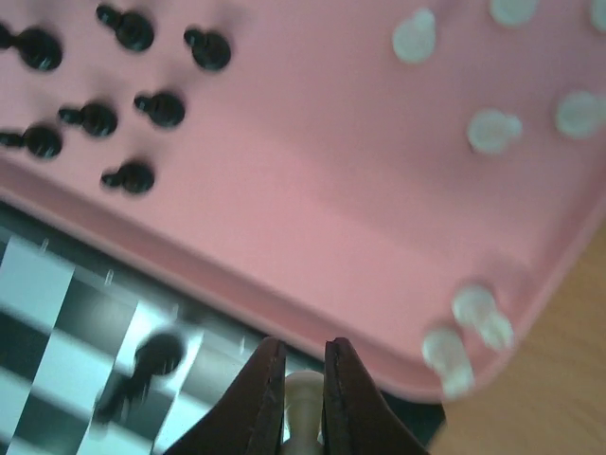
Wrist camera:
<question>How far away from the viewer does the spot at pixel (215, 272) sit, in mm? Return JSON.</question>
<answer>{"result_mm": 165}</answer>
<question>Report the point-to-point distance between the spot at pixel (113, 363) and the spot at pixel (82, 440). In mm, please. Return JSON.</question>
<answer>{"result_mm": 45}</answer>
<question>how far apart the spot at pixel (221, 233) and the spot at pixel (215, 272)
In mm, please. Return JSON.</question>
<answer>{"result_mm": 17}</answer>
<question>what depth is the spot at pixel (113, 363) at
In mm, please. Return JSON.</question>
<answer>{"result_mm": 165}</answer>
